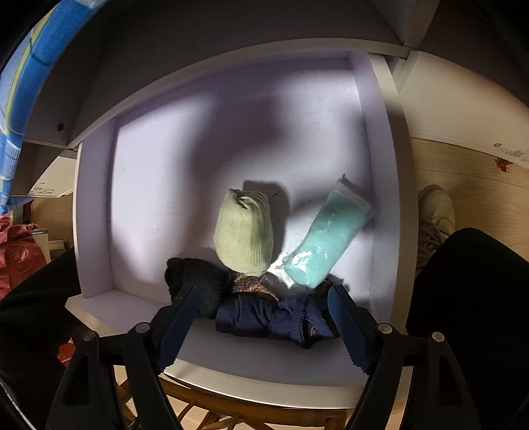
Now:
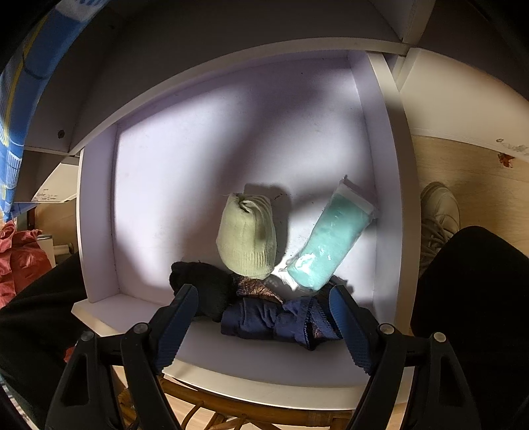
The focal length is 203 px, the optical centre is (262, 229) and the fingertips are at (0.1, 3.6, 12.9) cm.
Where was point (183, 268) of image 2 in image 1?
[178, 264]
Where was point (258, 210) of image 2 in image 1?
[255, 206]
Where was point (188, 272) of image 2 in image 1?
[183, 267]
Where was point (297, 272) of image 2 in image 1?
[293, 269]
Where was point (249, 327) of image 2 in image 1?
[243, 324]
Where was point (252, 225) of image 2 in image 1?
[249, 221]
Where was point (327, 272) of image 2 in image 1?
[323, 270]
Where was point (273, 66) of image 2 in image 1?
[275, 65]
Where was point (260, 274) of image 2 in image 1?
[256, 270]
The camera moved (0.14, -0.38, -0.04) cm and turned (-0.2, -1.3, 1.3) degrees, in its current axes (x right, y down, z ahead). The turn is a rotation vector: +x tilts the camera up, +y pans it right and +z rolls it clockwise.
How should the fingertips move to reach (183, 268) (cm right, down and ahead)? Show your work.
Same point in image 1: (178, 264)
Lens distortion: small
Without the rotation = (178, 264) rotated by (0.2, 1.3, -1.3) degrees = (184, 265)
Parallax in y = 265 − 268 = -3 px, too small to triangulate
Depth by eye ≈ 23.7 cm
Right of the camera ≈ -9.9 cm
Down from the camera ≈ 4.9 cm
From the fingertips = (right, down, depth) − fingertips = (-9.9, 4.9, 23.7) − (0.1, 3.6, 12.9) = (-10.0, 1.3, 10.8) cm
Is that point where the fingertips would close? no
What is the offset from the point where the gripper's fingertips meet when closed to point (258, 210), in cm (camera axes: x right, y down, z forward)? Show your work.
Same point in image 1: (255, 206)
Lens distortion: small
Without the rotation = (255, 206) rotated by (0.2, 1.3, -1.3) degrees = (259, 205)
Parallax in y = 205 − 210 = -5 px, too small to triangulate
Depth by eye ≈ 17.5 cm
Right of the camera = (x − centre x) × depth ÷ focal length = (258 − 262) × 17.5 ÷ 203 = -0.3 cm
Down from the camera = (y − centre y) × depth ÷ focal length = (210 − 229) × 17.5 ÷ 203 = -1.6 cm
From the fingertips = (right, down, depth) − fingertips = (-0.3, -1.6, 17.5) − (0.1, 3.6, 12.9) = (-0.4, -5.2, 4.6) cm
Is that point where the fingertips would close? no
